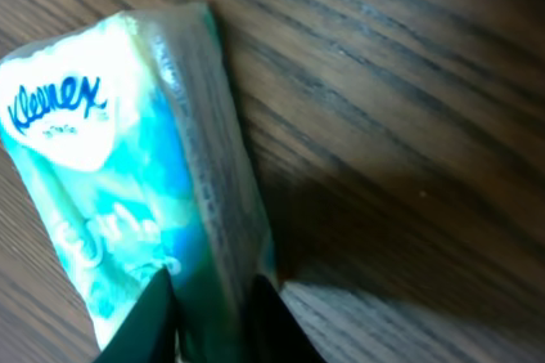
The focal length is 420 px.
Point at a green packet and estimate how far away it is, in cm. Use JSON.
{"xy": [106, 102], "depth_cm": 7.5}
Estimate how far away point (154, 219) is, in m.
0.081
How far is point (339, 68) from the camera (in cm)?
7.8
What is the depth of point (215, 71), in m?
0.085
